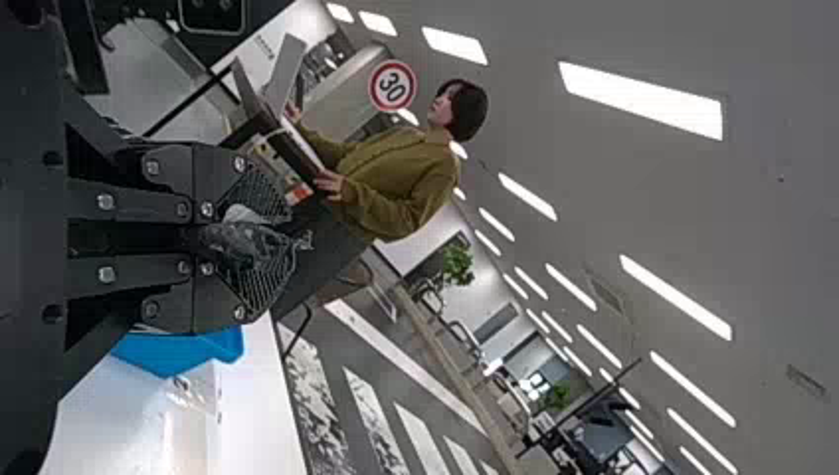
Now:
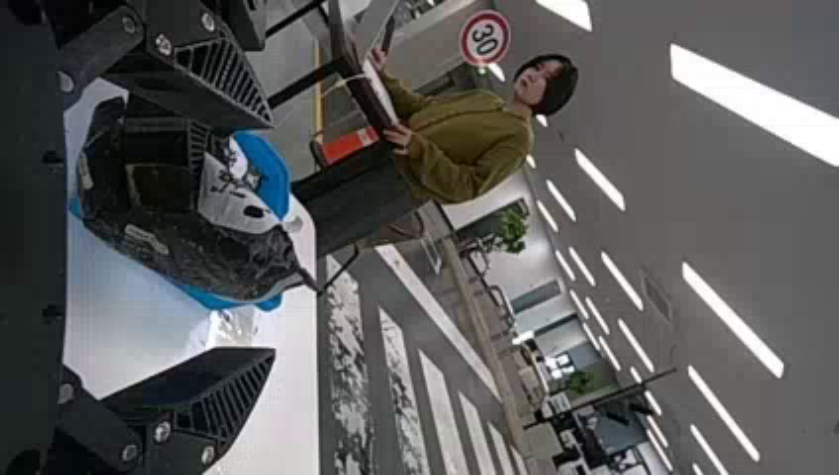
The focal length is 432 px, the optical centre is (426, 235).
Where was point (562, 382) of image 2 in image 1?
[542, 402]
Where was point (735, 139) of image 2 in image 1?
[634, 134]
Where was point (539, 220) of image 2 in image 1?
[481, 248]
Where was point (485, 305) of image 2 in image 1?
[449, 343]
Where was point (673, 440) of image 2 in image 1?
[656, 429]
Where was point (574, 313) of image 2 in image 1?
[535, 330]
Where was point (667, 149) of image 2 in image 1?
[580, 155]
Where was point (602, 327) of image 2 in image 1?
[564, 337]
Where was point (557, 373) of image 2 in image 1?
[533, 393]
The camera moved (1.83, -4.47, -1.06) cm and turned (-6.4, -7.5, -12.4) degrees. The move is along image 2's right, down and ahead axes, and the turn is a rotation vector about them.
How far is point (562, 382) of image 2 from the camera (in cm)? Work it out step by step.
In image 1: (542, 402)
Lens distortion: small
Without the rotation = (542, 402) rotated by (6.4, 7.5, 12.4) degrees = (565, 381)
Disparity in x = 565 − 562 = 3 px, too small to triangulate
Estimated depth ≈ 833.7 cm
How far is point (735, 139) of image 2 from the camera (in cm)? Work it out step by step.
In image 1: (634, 134)
Lens distortion: small
Without the rotation = (634, 134) rotated by (6.4, 7.5, 12.4) degrees = (741, 131)
Disparity in y = 131 − 139 = -8 px, too small to triangulate
Estimated depth ≈ 297.3 cm
